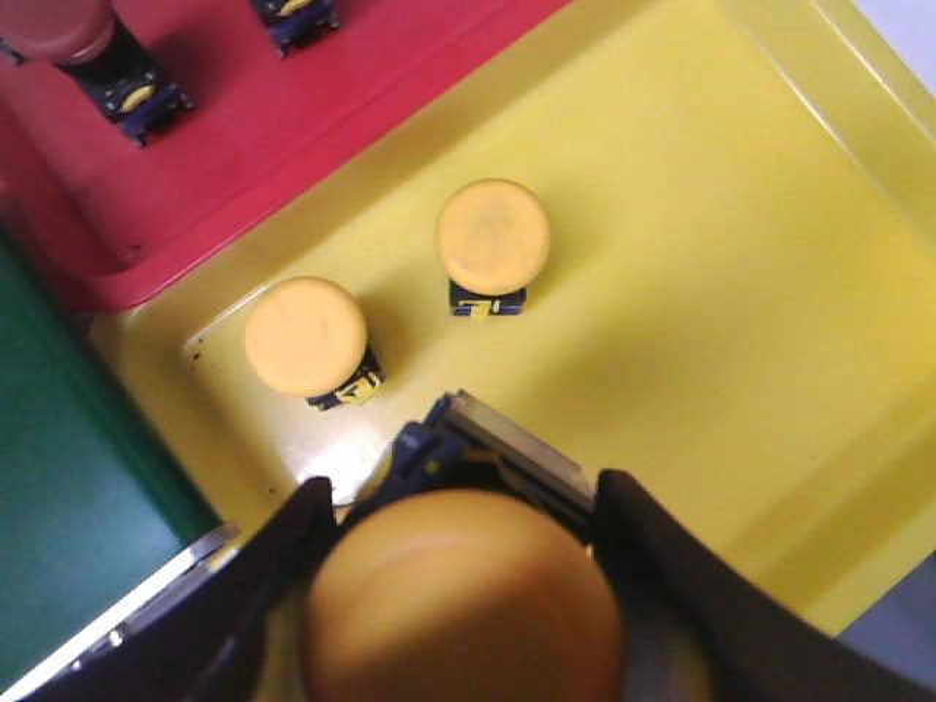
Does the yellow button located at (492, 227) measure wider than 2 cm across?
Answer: yes
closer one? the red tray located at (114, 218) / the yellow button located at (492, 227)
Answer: The yellow button is nearer.
